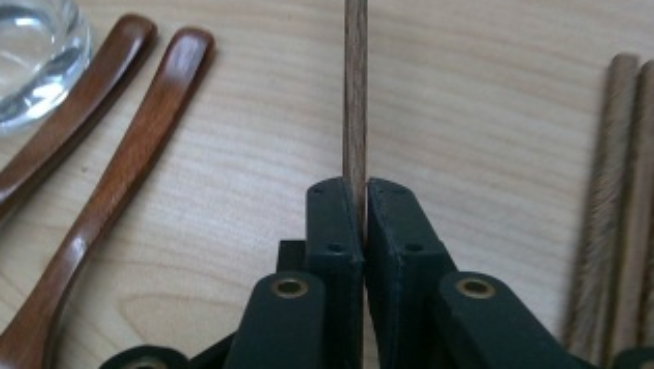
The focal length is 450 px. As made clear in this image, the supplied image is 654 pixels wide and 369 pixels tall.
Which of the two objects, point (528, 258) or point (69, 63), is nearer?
point (528, 258)

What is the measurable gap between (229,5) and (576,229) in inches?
5.61

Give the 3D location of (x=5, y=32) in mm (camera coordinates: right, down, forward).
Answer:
(-121, -57, 165)

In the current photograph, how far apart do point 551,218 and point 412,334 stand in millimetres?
75

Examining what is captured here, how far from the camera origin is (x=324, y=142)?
14.5cm

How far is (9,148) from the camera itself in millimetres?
151

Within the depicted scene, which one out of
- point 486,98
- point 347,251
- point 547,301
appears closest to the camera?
point 347,251

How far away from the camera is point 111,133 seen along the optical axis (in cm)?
15.1

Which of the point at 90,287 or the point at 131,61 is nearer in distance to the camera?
the point at 90,287

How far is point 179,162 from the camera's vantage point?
0.477ft

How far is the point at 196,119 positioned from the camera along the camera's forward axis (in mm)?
152

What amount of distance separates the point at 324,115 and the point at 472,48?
0.057 meters

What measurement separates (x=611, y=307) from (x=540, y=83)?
7.3 cm

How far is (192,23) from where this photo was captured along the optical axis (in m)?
0.169

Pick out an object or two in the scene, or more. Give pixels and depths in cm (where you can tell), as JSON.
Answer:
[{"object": "single chopstick", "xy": [356, 63]}, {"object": "spoons", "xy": [88, 229], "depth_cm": 12.9}]

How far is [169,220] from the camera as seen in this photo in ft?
0.450

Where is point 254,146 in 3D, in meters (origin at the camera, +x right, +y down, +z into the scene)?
(-0.024, -0.012, 0.146)

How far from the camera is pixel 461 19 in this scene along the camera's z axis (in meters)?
0.163
